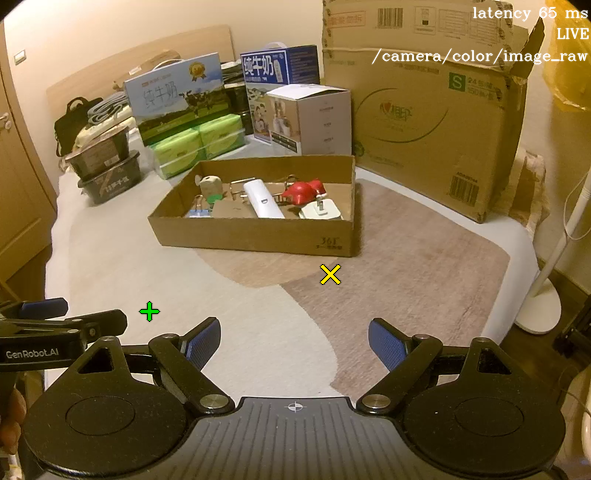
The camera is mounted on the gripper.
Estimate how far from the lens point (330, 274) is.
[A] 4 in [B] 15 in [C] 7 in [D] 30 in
B
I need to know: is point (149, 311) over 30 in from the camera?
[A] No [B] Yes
A
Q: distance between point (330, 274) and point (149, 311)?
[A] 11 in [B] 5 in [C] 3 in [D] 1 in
A
